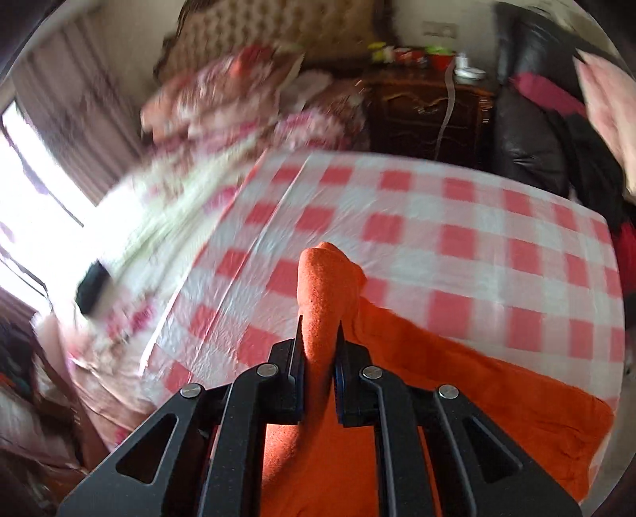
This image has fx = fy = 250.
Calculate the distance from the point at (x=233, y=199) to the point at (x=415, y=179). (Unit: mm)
The straight-line distance between the point at (x=233, y=199) and the point at (x=415, y=179) is 353 millimeters.

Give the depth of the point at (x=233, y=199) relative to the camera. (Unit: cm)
From where the picture was taken, the point at (x=233, y=199) is about 47.4 centimeters away.

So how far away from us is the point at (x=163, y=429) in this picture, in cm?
The camera is separated from the point at (x=163, y=429) by 5.1 centimeters.

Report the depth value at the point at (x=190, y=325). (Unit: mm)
The distance between the lens and the point at (x=190, y=325) is 344 millimeters.

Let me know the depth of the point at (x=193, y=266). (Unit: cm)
The camera is separated from the point at (x=193, y=266) by 40.8 centimeters.

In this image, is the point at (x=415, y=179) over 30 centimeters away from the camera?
Yes

